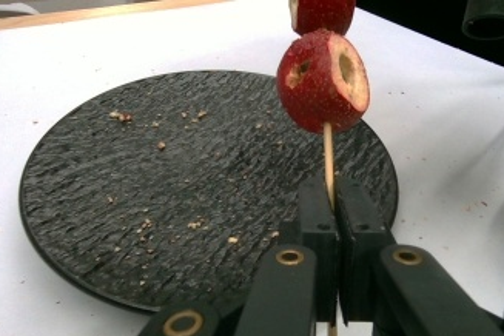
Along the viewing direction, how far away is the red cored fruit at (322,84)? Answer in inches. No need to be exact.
4
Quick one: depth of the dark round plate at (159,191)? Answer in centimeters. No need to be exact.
19
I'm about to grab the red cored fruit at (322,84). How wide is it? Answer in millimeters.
26
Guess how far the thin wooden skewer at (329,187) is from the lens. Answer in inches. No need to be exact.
4
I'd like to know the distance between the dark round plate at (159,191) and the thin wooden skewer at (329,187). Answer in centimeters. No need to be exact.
12
